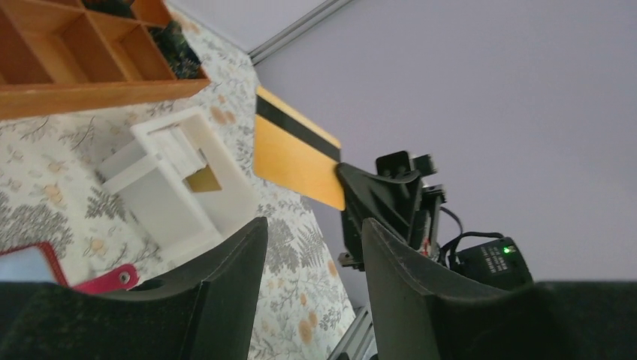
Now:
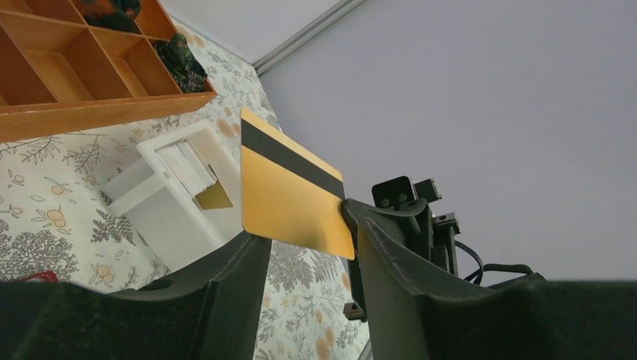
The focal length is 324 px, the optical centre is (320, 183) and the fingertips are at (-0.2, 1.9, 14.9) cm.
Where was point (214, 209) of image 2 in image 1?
[203, 192]
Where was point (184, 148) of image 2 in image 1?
[176, 133]
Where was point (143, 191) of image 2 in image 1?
[136, 171]
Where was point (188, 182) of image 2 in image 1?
[179, 165]
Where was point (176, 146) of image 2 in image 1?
[168, 130]
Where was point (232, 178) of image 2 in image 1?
[222, 163]
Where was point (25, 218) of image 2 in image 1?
[24, 192]
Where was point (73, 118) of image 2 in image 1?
[70, 99]
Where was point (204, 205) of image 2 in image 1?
[194, 188]
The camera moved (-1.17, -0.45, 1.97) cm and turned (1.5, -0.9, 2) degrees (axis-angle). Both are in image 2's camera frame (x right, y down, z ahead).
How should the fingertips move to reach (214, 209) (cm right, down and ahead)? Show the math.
Same point in image 1: (203, 192)
Lens distortion: small
Corrected for the turn = (203, 192) rotated by (-1.5, 0.9, -2) degrees = (209, 204)
Disparity in x = 209 - 214 = -5 px, too small to triangulate
Estimated depth ≈ 37.4 cm
Right of the camera = (x - centre x) × depth / focal length = (214 - 320) × 37.4 / 324 = -12.2 cm
Down from the camera = (y - centre y) × depth / focal length = (209 - 183) × 37.4 / 324 = 3.0 cm
Offset = (right, down, depth) - fingertips = (-12.2, 3.0, 37.4) - (-0.2, 1.9, 14.9) = (-12.0, 1.1, 22.5) cm
If I closed now, would that point be between the fingertips? no
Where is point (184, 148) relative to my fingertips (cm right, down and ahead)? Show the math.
Same point in image 1: (176, 133)
Lens distortion: small
Corrected for the turn = (176, 133) rotated by (-1.5, 0.9, -2) degrees = (181, 147)
Disparity in x = 181 - 184 = -3 px, too small to triangulate
Estimated depth ≈ 32.5 cm
Right of the camera = (x - centre x) × depth / focal length = (184 - 320) × 32.5 / 324 = -13.6 cm
Down from the camera = (y - centre y) × depth / focal length = (148 - 183) × 32.5 / 324 = -3.5 cm
Offset = (right, down, depth) - fingertips = (-13.6, -3.5, 32.5) - (-0.2, 1.9, 14.9) = (-13.4, -5.4, 17.6) cm
If I closed now, would that point be between the fingertips? no
